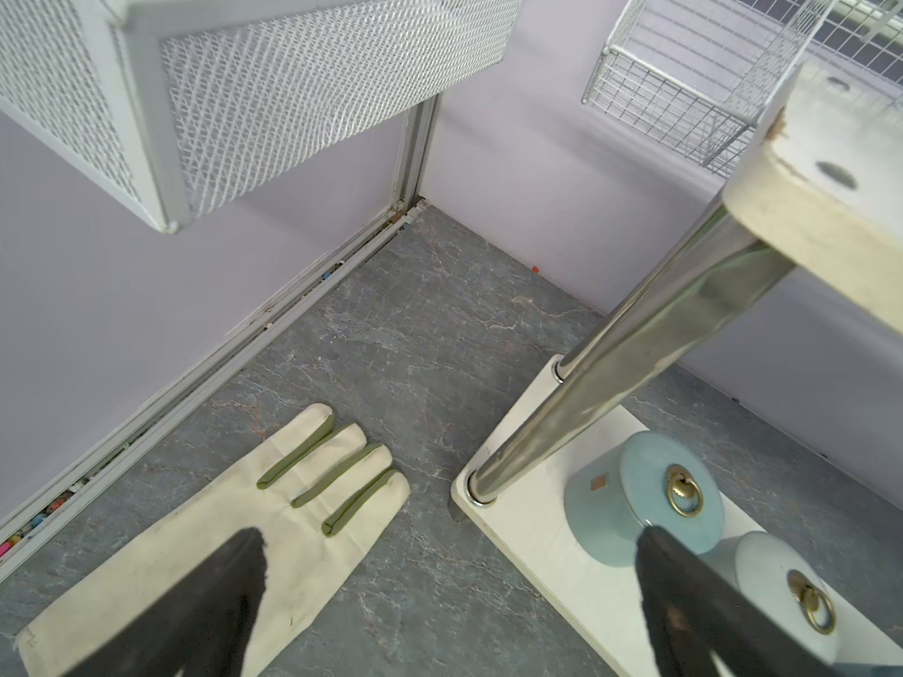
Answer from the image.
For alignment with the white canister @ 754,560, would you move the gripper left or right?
Going by the photo, right.
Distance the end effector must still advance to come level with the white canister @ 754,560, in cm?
10.5cm ahead.
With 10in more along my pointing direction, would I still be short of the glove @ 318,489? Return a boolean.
False
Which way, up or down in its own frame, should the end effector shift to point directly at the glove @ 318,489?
In the tool frame, the vertical direction toward the glove @ 318,489 is down.
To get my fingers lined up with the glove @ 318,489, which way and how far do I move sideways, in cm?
Maybe 10.8cm to the left.
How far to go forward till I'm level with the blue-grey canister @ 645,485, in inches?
The blue-grey canister @ 645,485 is 5.0in ahead.
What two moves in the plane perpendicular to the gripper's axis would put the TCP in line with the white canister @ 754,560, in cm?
Move the gripper 21.6cm to the right and 16.1cm down.
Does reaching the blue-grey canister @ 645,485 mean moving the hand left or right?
Looks like right.
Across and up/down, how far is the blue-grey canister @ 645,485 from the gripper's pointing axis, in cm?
You'd move 14.1cm to the right and 11.9cm down.
